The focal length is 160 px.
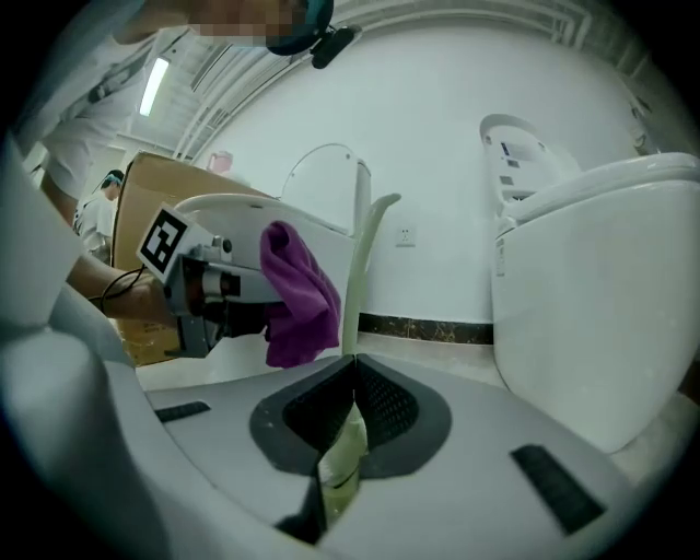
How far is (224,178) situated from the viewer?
46.9 centimetres

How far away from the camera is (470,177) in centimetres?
55.7

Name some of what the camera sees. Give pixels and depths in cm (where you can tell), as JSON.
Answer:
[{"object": "brush handle", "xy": [358, 286]}, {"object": "cloth", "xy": [294, 294], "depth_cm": 14.1}]

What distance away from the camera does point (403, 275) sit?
703 millimetres

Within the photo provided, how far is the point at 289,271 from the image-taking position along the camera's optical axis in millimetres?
149

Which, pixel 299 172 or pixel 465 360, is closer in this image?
pixel 465 360

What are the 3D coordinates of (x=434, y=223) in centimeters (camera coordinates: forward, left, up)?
(63.8, -35.2, 22.2)

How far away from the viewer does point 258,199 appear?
226mm

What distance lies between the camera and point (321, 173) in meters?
0.585

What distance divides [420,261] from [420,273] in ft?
0.169

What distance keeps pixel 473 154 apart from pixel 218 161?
1192 mm

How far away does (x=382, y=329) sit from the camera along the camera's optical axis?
0.745 m

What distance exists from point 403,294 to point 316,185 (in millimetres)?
581

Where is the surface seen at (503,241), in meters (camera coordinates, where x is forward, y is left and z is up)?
(0.344, -0.409, 0.093)

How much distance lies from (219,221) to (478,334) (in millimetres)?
877

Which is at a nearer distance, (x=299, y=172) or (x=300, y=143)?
(x=299, y=172)

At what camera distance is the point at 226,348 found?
0.826 feet

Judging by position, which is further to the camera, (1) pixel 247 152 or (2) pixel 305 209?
(1) pixel 247 152
